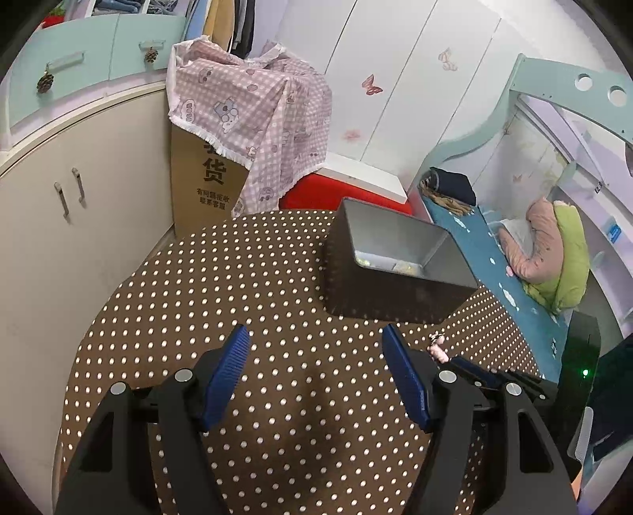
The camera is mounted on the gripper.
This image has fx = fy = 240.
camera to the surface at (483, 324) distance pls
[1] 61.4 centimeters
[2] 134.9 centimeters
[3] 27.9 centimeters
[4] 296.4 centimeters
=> 3
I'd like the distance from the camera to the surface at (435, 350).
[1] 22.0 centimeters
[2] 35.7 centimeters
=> 1
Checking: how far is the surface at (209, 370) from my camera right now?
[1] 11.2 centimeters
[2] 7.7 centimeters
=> 2
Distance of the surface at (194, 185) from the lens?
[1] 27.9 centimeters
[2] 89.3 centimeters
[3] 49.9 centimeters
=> 2
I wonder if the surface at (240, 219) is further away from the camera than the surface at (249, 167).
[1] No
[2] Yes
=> 1
